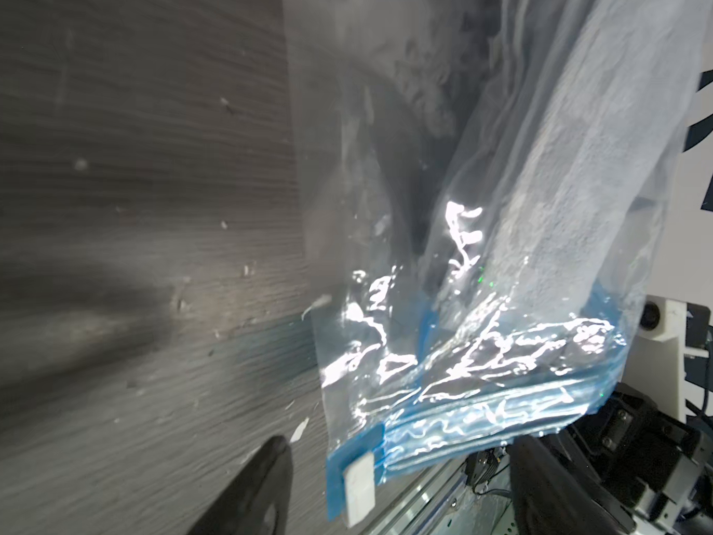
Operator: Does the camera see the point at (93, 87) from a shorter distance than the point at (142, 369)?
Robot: Yep
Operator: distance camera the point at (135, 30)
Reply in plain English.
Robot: The z-distance from the camera to the point at (135, 30) is 85 mm.
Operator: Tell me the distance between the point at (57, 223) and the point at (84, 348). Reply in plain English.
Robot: The distance separating the point at (57, 223) and the point at (84, 348) is roughly 31 mm.
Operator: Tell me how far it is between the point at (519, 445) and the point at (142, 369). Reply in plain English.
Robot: distance from the point at (519, 445) to the point at (142, 369) is roughly 108 mm
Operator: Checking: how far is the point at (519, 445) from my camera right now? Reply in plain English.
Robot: The point at (519, 445) sits 87 mm from the camera.
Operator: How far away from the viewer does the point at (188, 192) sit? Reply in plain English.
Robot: The camera's distance to the point at (188, 192) comes out to 104 mm.
